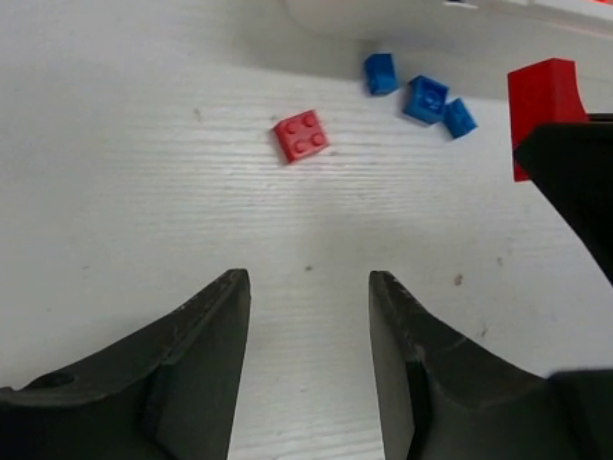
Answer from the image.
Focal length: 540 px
<question>Does the photo show a small red brick? Write 1 for yes and 0 for no.</question>
<answer>1</answer>
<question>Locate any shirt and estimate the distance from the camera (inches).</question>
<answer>I don't see the shirt anywhere in the frame.</answer>
<question>Give a pixel on the held red lego, and its distance along the optical axis in inches.</question>
<answer>(543, 104), 5.5 in</answer>
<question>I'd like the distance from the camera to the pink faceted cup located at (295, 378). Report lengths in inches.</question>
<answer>I can't answer that: there isn't a pink faceted cup in the photo.</answer>
